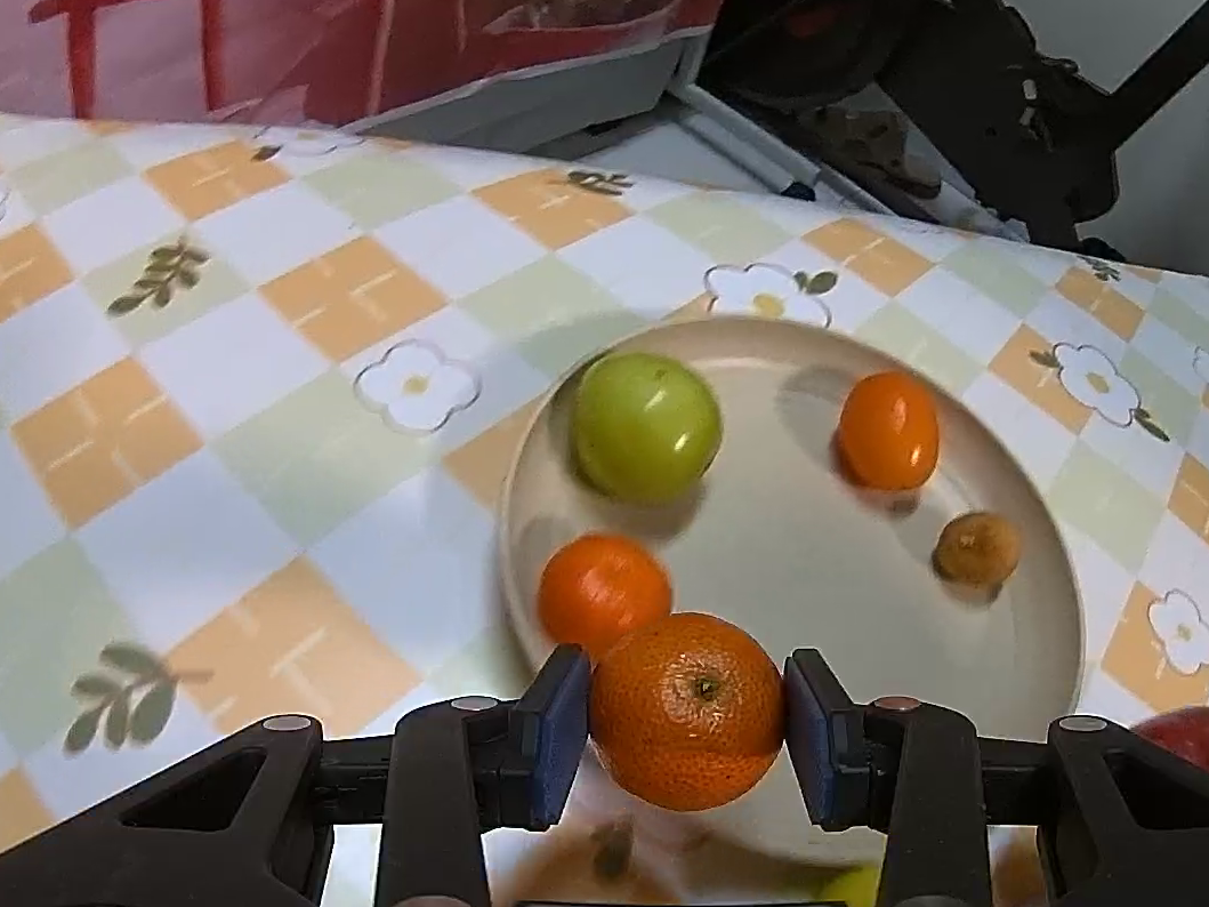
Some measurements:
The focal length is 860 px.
the beige plate at (784, 551)/the round orange fruit at (606, 587) farther from lens = beige plate
the exercise bike at (828, 9) vs the green apple at (644, 417) closest = green apple
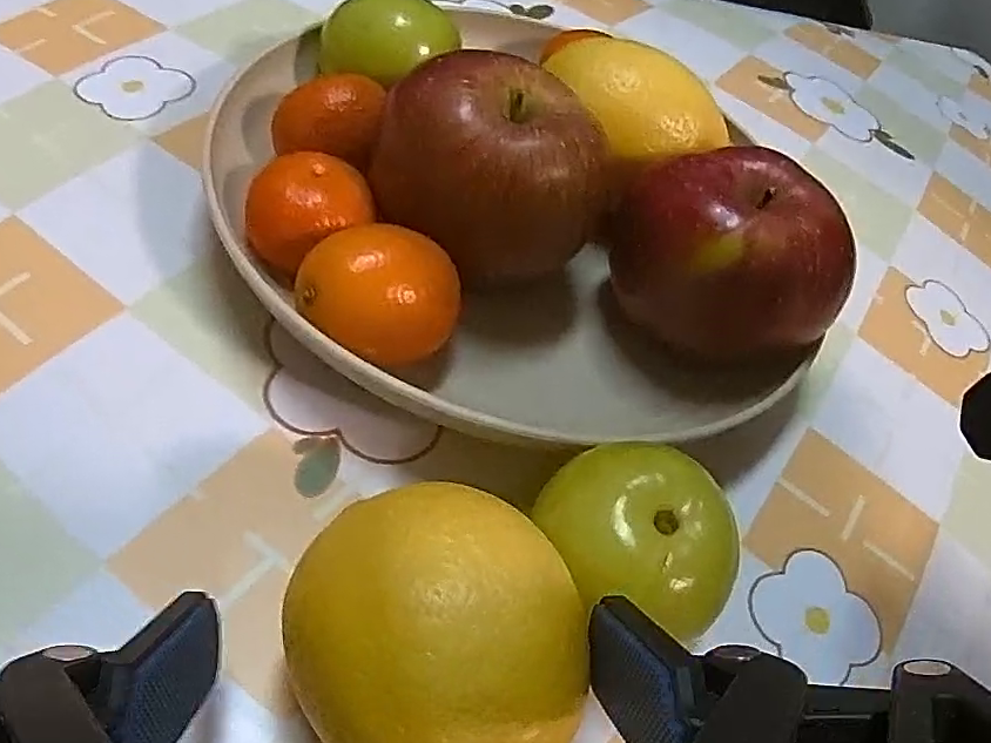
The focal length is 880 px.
the lemon at (432, 620)/the green fruit at (641, 525) farther from lens = green fruit
